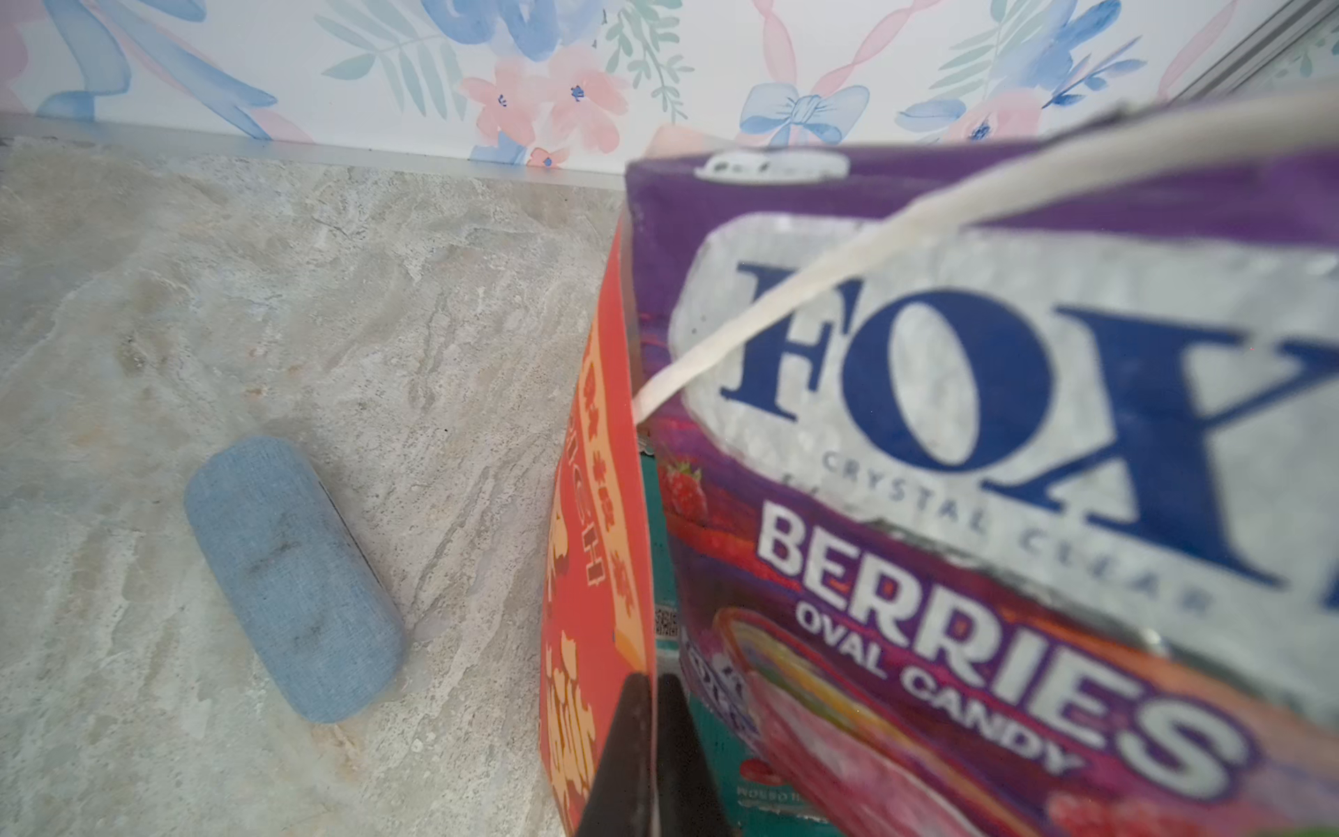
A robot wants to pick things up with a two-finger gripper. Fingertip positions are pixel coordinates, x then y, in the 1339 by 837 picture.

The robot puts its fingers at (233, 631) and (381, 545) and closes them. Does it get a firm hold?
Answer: Yes

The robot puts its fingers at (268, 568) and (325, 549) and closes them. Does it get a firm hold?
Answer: No

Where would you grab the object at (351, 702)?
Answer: [[225, 626], [377, 531]]

